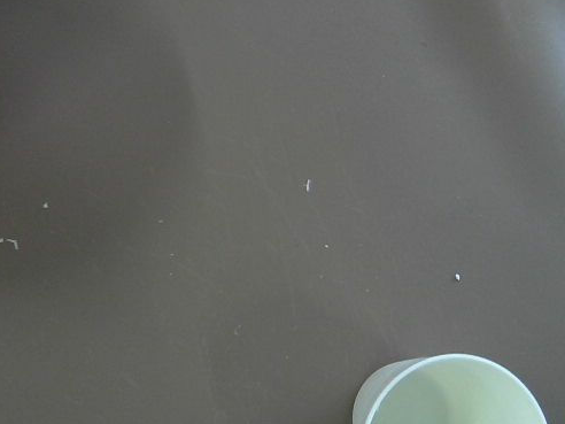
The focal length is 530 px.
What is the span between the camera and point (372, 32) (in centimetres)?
33.3

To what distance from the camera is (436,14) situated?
337mm

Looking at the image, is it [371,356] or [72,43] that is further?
[72,43]

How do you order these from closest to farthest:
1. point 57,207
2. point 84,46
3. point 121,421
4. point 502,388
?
point 502,388 < point 121,421 < point 57,207 < point 84,46

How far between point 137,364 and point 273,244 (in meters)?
0.097

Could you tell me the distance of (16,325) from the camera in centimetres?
28.9

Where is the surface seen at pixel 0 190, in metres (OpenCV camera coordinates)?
(-0.156, -0.012, 0.305)

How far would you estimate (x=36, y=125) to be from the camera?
314mm

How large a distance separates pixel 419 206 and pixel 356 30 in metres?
0.117

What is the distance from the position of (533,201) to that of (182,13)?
240 mm

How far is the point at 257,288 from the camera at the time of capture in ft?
0.973

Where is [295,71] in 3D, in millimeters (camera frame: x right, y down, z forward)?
(8, -85, 325)

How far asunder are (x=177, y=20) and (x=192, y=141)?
78mm

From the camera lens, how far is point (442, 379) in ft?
0.919

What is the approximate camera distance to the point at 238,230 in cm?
30.3

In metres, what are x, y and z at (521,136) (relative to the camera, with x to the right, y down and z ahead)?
(0.146, -0.046, 0.320)

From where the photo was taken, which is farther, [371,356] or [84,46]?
[84,46]

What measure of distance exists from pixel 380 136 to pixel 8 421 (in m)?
0.255

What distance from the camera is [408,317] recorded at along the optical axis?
0.968 feet

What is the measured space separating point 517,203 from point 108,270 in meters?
0.238

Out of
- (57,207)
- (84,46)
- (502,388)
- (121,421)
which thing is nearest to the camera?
(502,388)

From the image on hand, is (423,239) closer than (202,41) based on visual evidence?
Yes

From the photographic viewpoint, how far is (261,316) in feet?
0.962
